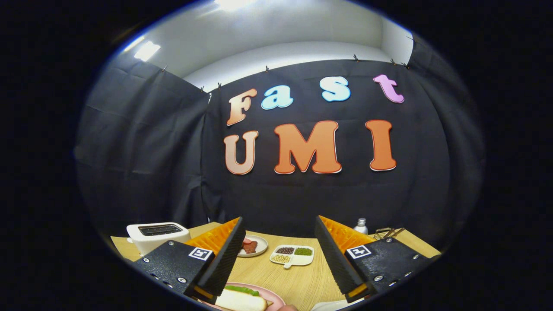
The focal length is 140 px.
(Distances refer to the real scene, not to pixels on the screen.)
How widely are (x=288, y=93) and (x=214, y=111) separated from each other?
0.756 m

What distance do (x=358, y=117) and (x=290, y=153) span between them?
1.478 feet

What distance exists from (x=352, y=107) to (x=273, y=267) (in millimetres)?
925

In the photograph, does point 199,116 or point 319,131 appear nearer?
point 319,131

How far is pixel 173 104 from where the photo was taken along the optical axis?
3.012 feet

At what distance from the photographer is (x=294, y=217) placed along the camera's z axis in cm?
76.9

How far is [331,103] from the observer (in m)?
0.710

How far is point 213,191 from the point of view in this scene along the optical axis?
3.587ft

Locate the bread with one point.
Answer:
(239, 300)

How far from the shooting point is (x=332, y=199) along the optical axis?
0.685 meters

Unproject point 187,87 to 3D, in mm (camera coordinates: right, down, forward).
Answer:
(-963, -883, 1031)

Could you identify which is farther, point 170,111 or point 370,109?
point 170,111

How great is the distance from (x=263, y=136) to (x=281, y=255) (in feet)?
2.504

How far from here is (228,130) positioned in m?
1.041

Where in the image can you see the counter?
(298,280)

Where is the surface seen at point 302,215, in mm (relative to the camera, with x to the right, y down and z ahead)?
(123, 357, 749)

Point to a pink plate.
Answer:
(276, 298)

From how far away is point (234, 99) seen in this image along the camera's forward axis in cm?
104.4

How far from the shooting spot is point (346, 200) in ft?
2.137

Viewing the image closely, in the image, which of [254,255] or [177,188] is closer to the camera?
[254,255]
